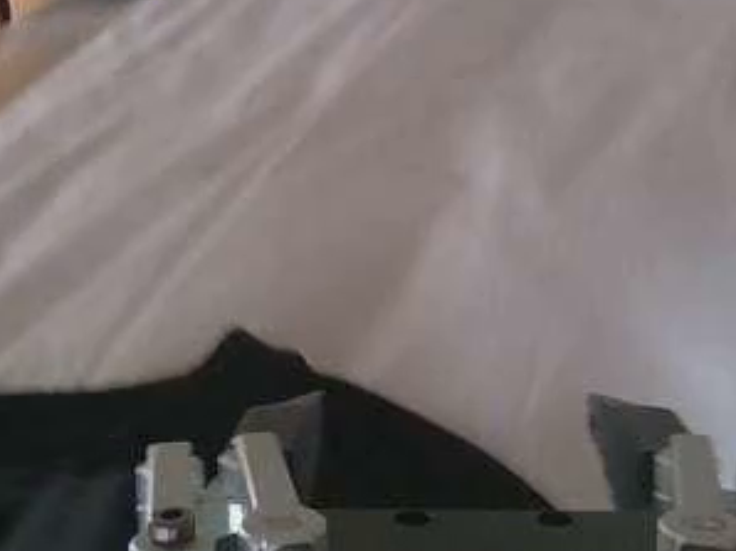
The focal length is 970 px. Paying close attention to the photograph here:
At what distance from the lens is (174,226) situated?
47.0 cm

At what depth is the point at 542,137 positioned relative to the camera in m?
0.43

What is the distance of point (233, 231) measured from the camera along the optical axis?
44.7cm

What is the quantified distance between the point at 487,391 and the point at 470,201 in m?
0.11

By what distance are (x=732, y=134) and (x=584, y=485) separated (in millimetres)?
173

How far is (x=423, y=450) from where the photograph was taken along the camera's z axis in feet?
0.94

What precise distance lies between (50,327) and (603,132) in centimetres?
25.8

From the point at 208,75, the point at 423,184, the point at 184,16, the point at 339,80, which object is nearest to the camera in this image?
the point at 423,184

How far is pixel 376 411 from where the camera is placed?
1.019 ft

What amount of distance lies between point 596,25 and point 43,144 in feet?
1.18

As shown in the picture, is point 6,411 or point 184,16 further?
point 184,16

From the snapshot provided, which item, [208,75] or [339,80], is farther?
[208,75]

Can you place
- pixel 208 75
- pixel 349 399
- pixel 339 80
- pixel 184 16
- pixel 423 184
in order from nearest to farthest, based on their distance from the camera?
pixel 349 399
pixel 423 184
pixel 339 80
pixel 208 75
pixel 184 16

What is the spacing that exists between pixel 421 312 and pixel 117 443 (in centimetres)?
11.6

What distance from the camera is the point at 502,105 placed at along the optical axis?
1.518 feet

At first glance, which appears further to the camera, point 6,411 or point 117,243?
point 117,243

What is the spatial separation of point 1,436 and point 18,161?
12.20 inches

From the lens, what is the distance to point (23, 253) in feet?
1.66

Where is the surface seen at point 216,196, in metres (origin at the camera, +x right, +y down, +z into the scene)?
(-0.075, -0.040, 0.483)

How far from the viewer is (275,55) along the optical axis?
2.019 feet

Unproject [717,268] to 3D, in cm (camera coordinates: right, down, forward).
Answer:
(11.9, -0.2, 32.4)

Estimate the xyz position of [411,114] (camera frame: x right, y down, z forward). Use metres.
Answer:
(0.022, -0.081, 0.482)

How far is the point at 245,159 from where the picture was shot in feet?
1.65
